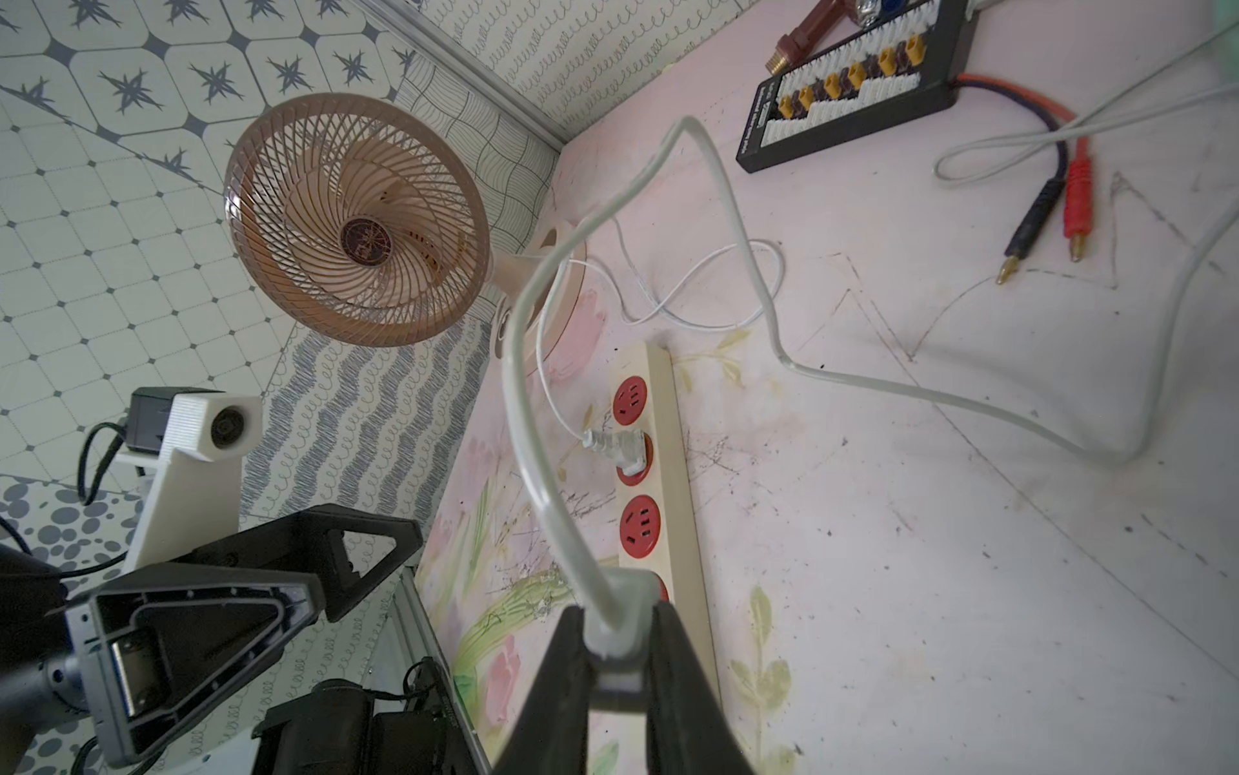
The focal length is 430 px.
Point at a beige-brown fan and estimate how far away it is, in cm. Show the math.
Position in the image: (350, 192)
Opposite edges: (268, 294), (457, 156)
Apparent size = √((457 - 268)² + (294 - 156)²) = 234 px
Physical size ≈ 23.4 cm
Depth = focal length × physical size / apparent size = 430 × 23.4 / 234 = 43.0 cm
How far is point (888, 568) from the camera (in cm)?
19.8
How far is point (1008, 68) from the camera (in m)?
0.23
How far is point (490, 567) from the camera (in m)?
0.48
